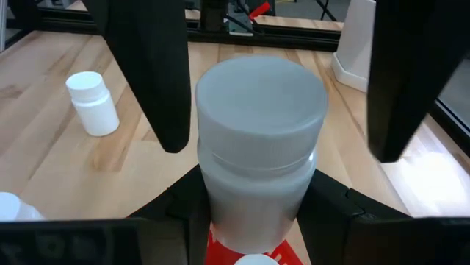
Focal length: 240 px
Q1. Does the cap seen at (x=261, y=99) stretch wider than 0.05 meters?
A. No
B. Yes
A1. A

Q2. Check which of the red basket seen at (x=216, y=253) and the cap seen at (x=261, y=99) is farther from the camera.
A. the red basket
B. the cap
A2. A

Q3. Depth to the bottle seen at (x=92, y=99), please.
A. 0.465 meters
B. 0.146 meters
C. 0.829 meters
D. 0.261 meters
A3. D

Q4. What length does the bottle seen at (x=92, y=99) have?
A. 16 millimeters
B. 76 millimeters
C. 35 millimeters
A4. B

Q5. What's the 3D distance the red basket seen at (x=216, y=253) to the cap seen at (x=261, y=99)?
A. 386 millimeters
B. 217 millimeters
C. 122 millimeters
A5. C

